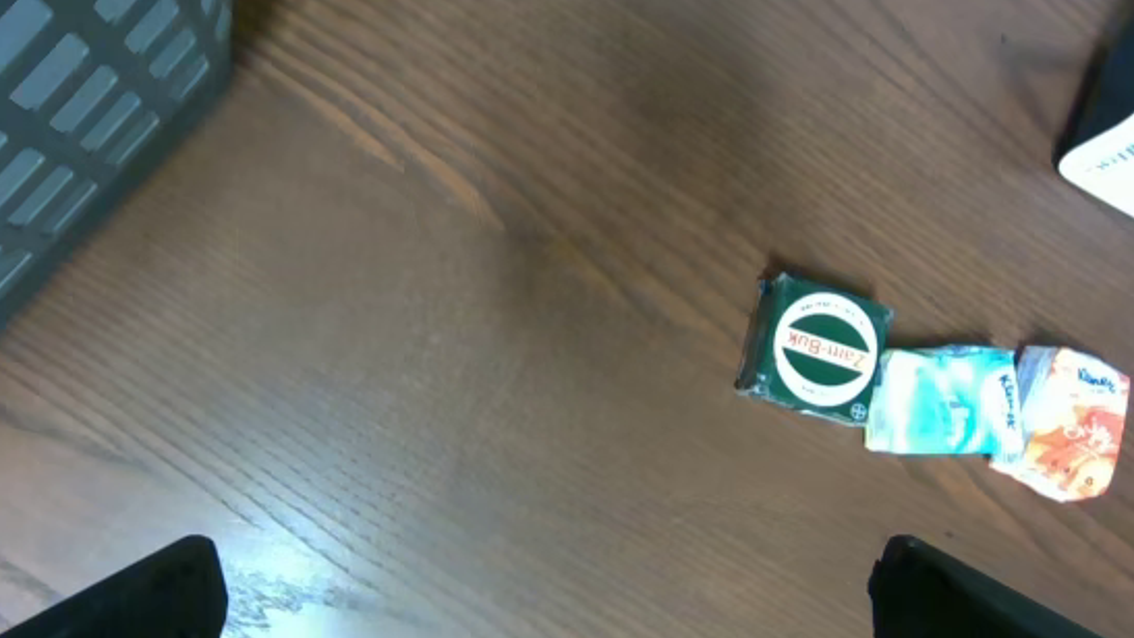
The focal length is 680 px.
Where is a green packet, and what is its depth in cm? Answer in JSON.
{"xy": [815, 340], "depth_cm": 33.0}
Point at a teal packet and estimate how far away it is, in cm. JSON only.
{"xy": [944, 411], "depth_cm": 33.2}
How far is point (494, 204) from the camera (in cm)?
33.9
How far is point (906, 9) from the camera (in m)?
0.38
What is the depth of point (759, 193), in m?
0.36
